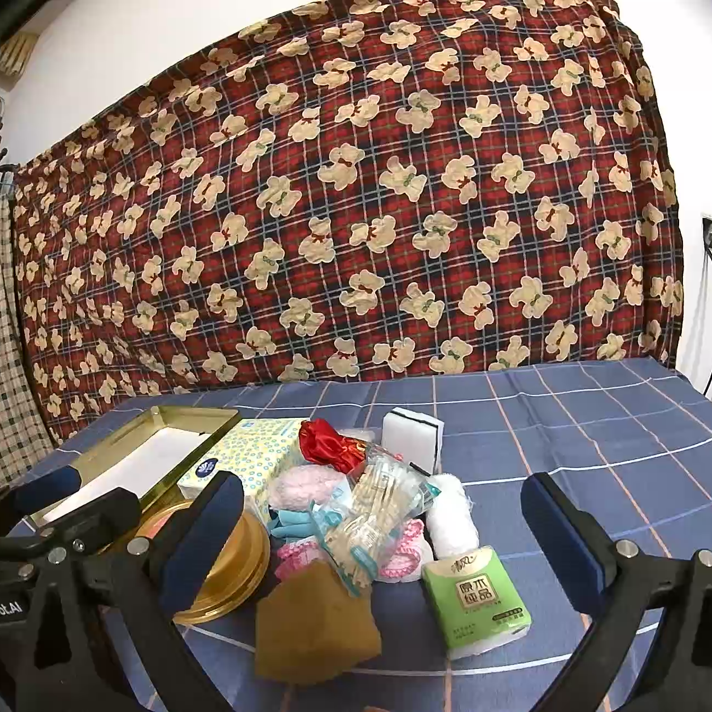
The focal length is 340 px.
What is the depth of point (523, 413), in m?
0.410
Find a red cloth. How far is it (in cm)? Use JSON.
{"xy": [321, 443], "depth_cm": 24.4}
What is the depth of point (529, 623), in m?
0.138
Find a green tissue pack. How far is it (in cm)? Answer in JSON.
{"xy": [482, 612], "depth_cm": 14.9}
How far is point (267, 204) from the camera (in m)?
0.467
